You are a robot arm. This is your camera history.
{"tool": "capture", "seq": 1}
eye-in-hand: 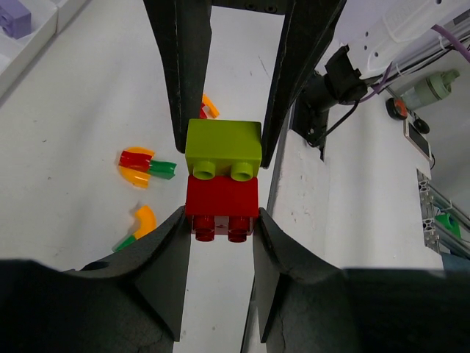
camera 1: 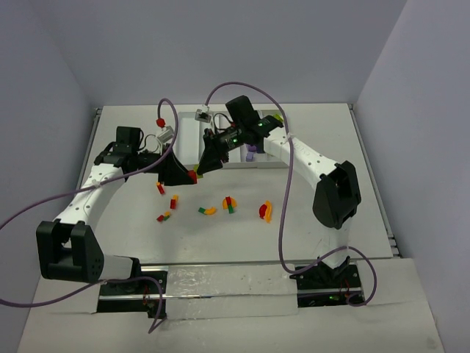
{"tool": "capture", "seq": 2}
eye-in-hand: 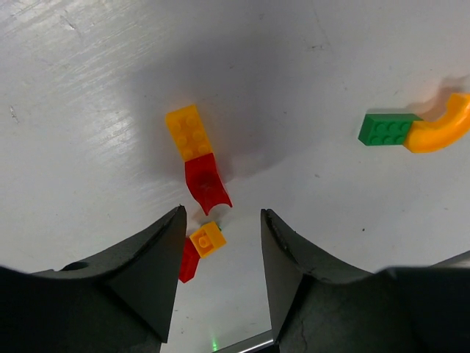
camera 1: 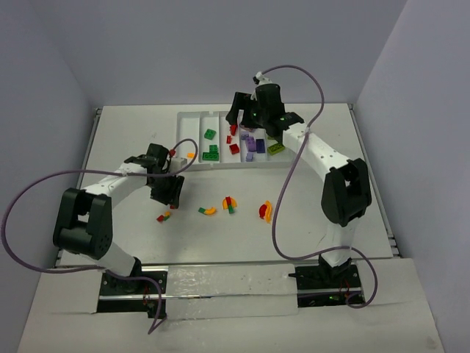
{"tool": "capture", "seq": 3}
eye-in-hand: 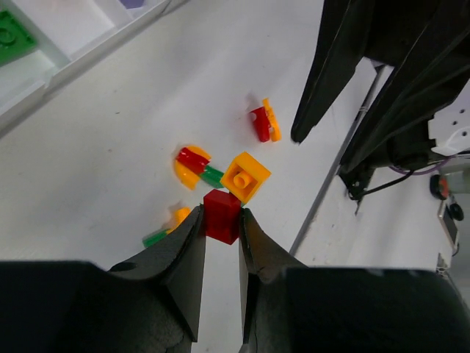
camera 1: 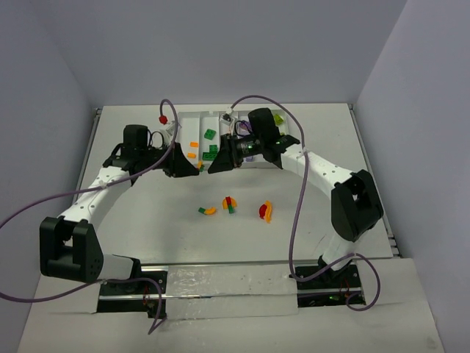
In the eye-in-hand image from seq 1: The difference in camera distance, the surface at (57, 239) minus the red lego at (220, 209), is 16.0 cm.
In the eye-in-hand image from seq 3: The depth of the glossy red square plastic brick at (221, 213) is 13.5 cm.
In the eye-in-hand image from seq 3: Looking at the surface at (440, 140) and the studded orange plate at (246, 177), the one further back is the surface at (440, 140).
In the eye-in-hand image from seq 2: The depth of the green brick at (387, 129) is 15.9 cm.
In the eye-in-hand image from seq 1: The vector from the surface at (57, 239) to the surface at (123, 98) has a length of 18.8 cm.
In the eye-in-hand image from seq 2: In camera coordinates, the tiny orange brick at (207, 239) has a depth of 17.5 cm.
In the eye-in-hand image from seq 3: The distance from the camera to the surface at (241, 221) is 12.8 cm.
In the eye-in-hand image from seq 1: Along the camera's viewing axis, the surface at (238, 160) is 11.8 cm out.
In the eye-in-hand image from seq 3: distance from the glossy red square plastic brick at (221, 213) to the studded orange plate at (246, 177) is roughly 2.3 cm
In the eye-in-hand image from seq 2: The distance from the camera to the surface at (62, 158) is 14.6 cm.
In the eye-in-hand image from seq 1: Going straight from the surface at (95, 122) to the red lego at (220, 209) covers 28.0 cm.
